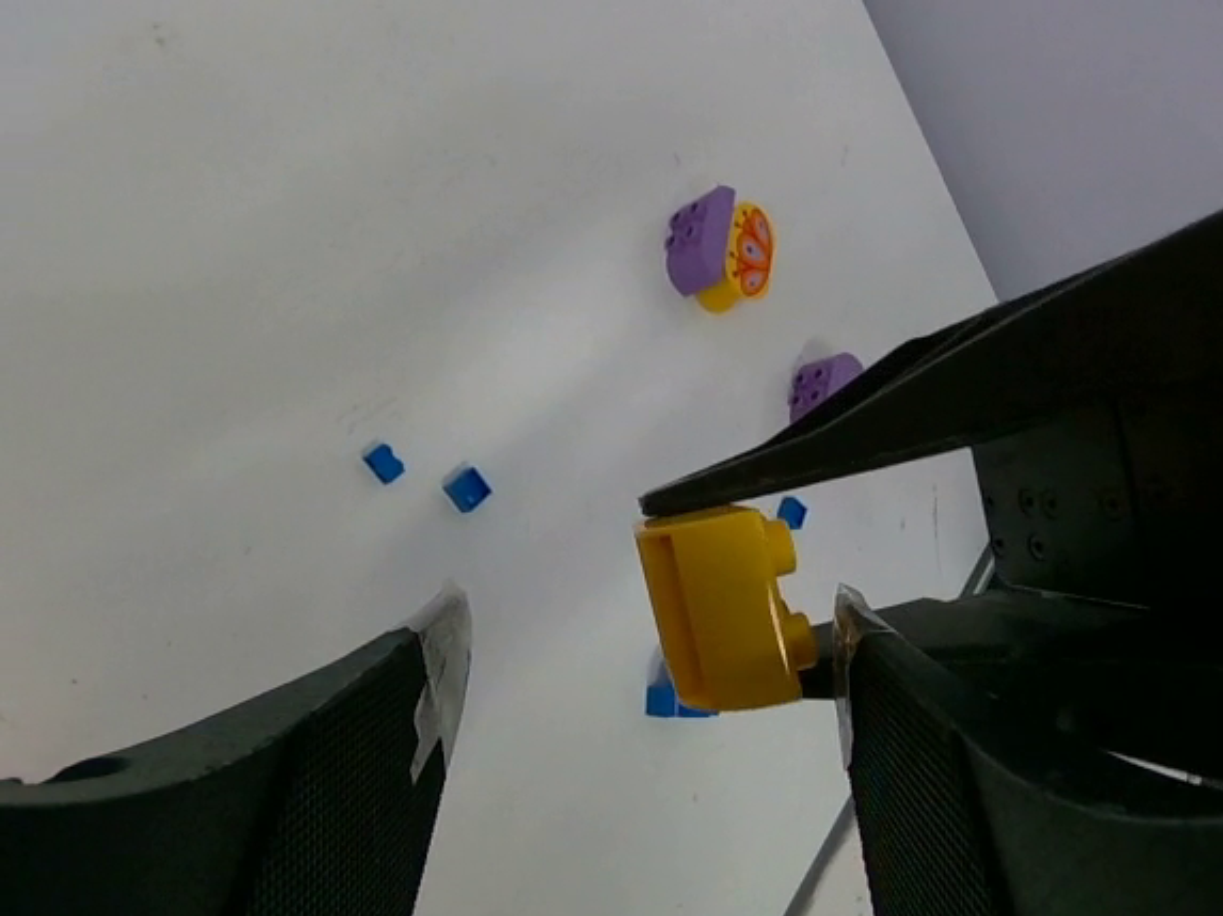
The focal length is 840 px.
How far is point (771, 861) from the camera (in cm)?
51.7
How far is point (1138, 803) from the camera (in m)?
0.066
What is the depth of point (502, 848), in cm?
40.0
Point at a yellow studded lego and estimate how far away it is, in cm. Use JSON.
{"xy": [733, 641], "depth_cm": 13.6}
